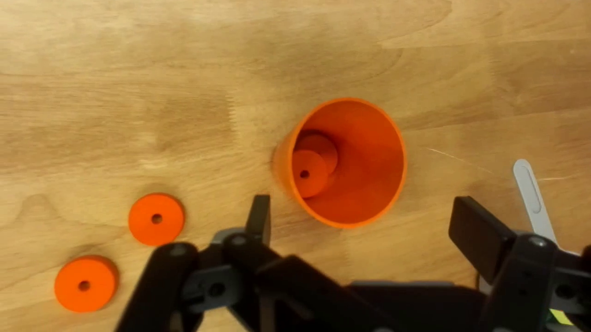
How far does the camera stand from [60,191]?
0.227m

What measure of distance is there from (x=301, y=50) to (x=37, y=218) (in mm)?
225

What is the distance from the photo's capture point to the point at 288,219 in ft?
0.902

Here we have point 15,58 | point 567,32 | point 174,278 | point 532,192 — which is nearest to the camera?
point 174,278

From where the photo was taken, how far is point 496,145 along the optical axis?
1.125 feet

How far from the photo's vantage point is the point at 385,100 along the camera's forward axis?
11.97 inches

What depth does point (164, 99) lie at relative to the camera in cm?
24.7

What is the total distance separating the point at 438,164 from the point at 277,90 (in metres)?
0.168

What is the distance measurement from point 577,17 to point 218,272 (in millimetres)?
480

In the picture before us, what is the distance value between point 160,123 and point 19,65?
0.092 metres

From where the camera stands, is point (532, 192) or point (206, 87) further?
point (532, 192)

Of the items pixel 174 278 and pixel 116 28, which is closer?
pixel 174 278

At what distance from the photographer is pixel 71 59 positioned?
0.753 ft

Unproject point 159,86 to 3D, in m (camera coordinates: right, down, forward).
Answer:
(-0.100, -0.059, 0.246)

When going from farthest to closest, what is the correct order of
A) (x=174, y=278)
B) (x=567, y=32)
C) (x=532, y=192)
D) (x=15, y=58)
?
1. (x=567, y=32)
2. (x=532, y=192)
3. (x=15, y=58)
4. (x=174, y=278)

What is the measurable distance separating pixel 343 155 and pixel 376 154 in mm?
42

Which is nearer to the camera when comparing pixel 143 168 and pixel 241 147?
pixel 143 168

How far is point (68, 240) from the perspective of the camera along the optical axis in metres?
0.228

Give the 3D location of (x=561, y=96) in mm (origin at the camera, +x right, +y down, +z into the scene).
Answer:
(290, -79, 373)

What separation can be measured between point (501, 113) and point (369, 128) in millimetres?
200

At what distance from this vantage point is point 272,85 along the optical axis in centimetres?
27.2

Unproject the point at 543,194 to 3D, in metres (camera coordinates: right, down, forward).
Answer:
(0.264, 0.029, 0.363)

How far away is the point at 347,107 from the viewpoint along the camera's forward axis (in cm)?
21.2
